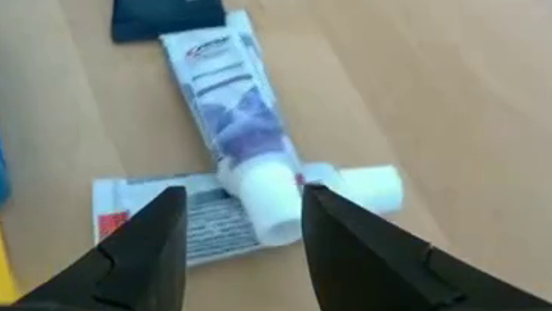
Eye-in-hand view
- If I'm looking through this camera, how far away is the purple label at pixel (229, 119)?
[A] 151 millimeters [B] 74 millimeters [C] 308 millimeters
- A
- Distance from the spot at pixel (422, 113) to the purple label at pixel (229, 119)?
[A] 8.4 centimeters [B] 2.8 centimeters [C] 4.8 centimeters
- A
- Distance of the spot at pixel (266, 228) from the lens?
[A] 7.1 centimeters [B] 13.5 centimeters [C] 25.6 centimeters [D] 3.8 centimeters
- B
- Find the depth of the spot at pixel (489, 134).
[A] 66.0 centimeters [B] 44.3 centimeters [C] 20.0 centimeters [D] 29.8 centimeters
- C
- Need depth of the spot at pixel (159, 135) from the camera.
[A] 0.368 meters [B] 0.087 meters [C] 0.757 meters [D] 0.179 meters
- D
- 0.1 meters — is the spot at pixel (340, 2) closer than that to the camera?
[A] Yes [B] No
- B
